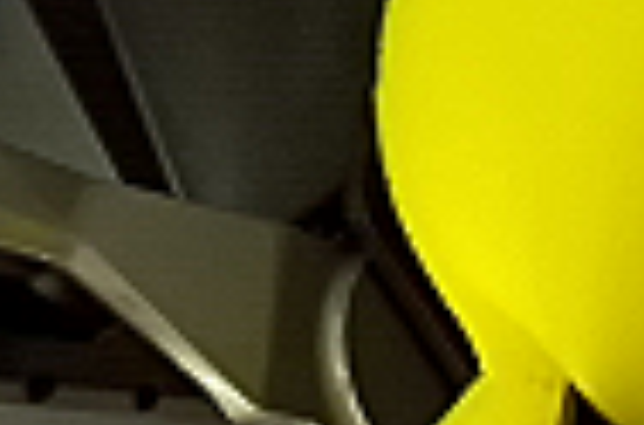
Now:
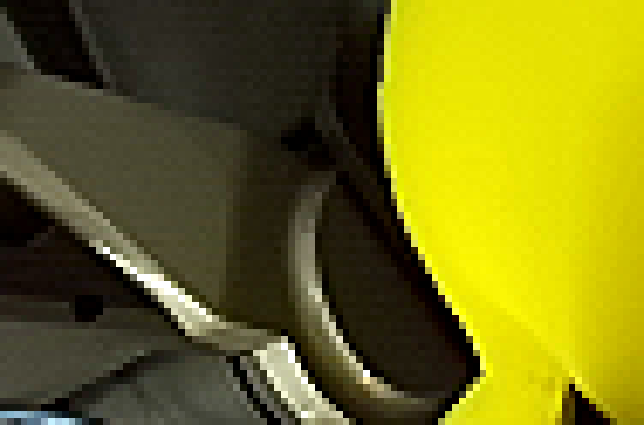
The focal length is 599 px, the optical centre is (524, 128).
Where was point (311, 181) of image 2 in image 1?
[342, 267]
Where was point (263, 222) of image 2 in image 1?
[298, 312]
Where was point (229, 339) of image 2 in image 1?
[266, 423]
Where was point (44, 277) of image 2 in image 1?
[109, 372]
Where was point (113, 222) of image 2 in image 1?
[167, 318]
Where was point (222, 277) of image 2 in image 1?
[262, 367]
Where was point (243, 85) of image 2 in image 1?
[279, 155]
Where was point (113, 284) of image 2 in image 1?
[167, 375]
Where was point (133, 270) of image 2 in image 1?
[183, 362]
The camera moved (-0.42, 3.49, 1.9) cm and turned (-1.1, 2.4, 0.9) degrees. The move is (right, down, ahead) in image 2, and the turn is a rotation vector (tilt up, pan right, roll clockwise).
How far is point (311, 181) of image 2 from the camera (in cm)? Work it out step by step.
In image 1: (342, 267)
Lens distortion: small
With the camera's turn undone = (342, 267) rotated by (1.1, -2.4, -0.9) degrees = (317, 260)
Parallax in y = 260 − 181 = 79 px
Pixels from centre = 260 − 128 = 132 px
Depth = (focal length × move down − pixels from centre × move ahead) ÷ parallax = (599 × 3.49 − 132 × 1.9) ÷ 79 = (2090.51 − 250.8) ÷ 79 = 1839.71 ÷ 79 = 23.3 cm
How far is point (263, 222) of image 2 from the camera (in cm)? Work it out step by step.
In image 1: (298, 312)
Lens distortion: small
With the camera's turn undone = (298, 312) rotated by (1.1, -2.4, -0.9) degrees = (273, 306)
Parallax in y = 306 − 222 = 84 px
Pixels from centre = 306 − 128 = 178 px
Depth = (focal length × move down − pixels from centre × move ahead) ÷ parallax = (599 × 3.49 − 178 × 1.9) ÷ 84 = (2090.51 − 338.2) ÷ 84 = 1752.31 ÷ 84 = 20.9 cm
